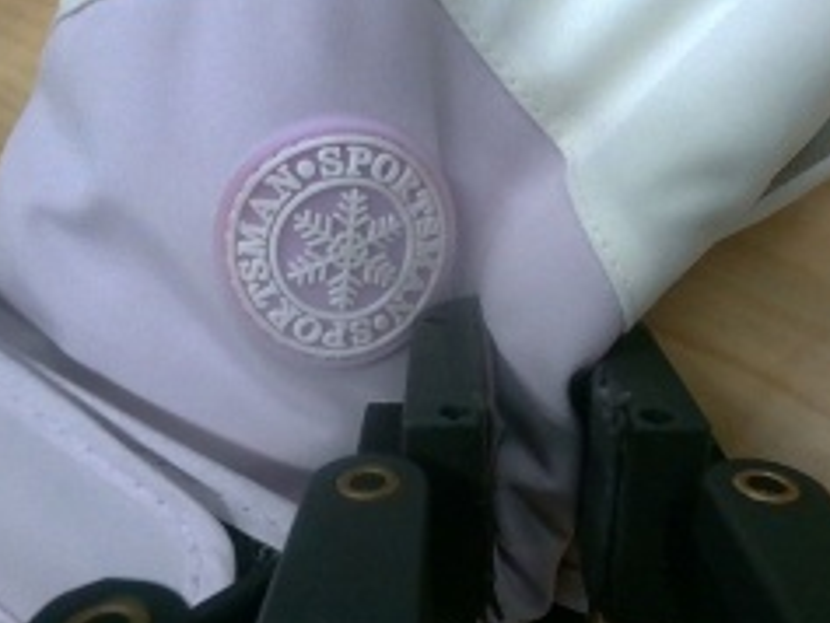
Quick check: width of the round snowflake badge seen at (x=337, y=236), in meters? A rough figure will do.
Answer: About 0.03 m, judging by the image.
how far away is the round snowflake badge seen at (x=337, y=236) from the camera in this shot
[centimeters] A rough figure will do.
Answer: The round snowflake badge seen at (x=337, y=236) sits about 9 cm away.
